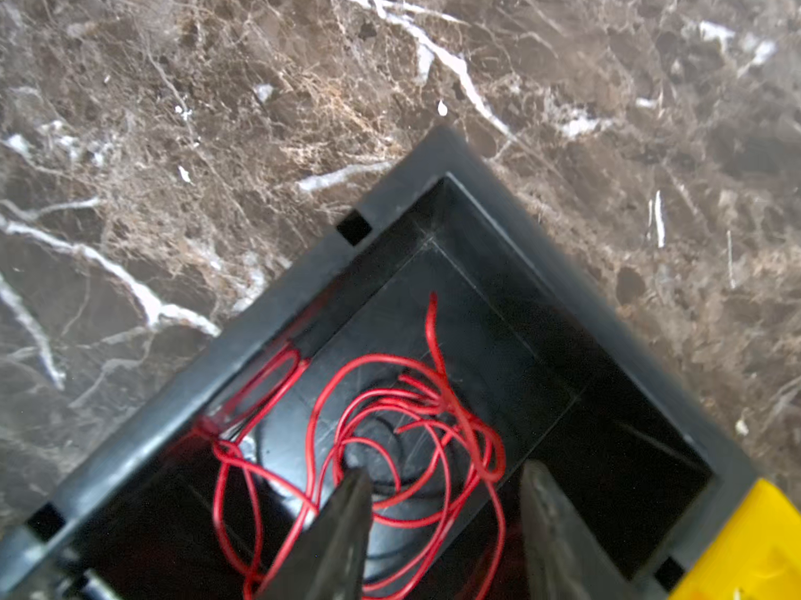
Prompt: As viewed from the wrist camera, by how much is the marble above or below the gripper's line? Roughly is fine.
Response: Looks like 8 cm up.

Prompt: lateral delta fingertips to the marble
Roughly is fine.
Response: Something like 14 cm right.

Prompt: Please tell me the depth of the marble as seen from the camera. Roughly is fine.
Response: That's 18 cm.

